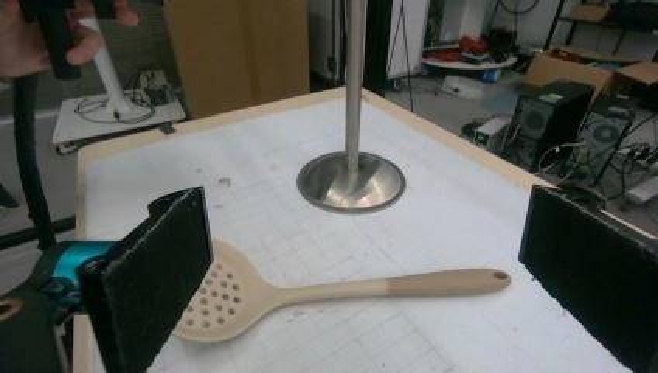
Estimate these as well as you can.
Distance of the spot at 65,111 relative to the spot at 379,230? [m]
2.44 metres

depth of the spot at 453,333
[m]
0.28 metres

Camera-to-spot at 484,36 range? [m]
2.96 metres

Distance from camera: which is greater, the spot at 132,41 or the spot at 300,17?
the spot at 132,41

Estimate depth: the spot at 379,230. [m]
0.39 metres

